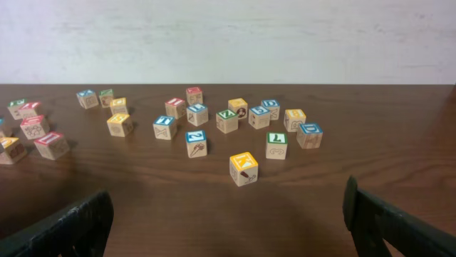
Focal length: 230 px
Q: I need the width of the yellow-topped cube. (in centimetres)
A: Approximately 4.2 cm
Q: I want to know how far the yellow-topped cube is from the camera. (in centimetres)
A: Approximately 30.1 cm
